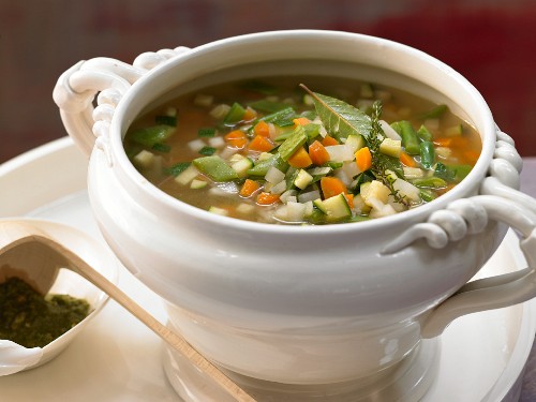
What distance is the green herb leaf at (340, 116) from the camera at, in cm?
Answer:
79.0
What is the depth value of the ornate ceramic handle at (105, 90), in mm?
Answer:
773
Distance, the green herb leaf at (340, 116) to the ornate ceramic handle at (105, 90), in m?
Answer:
0.135
